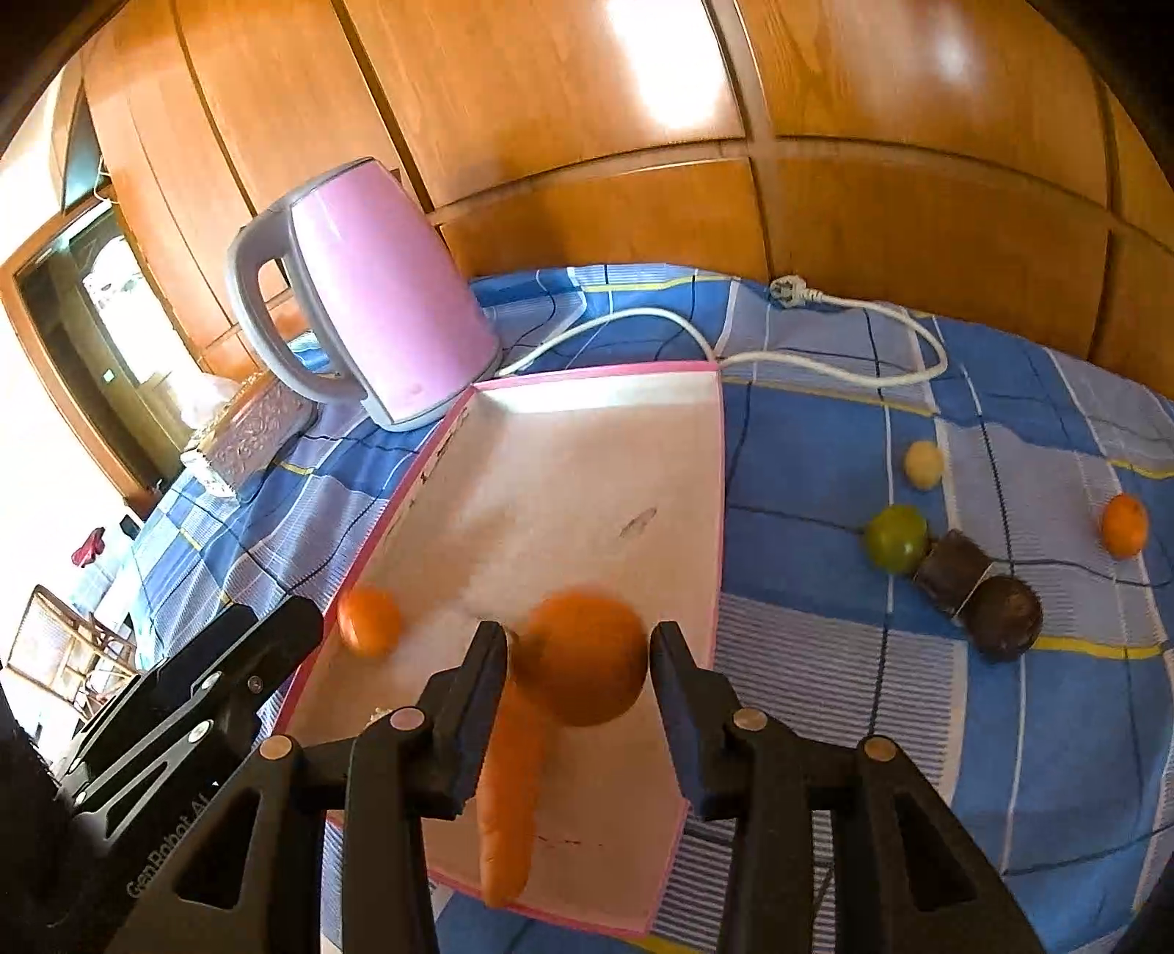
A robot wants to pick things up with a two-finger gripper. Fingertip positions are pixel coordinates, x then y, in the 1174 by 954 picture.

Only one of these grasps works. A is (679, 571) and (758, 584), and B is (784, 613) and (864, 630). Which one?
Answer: A

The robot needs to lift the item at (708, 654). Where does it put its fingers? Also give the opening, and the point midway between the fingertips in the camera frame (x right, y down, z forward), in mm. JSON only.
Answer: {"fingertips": [[688, 602], [745, 605]], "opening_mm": 26, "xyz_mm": [60, 40, 186]}

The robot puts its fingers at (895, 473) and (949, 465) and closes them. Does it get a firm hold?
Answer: Yes

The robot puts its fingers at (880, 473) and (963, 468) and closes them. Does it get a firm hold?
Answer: Yes

